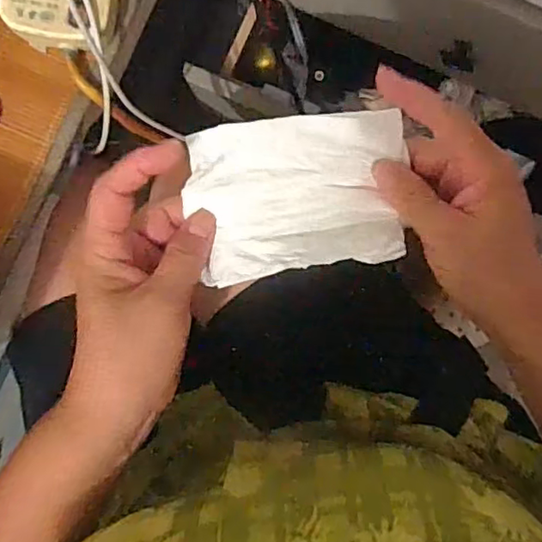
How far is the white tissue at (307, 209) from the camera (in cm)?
33.3
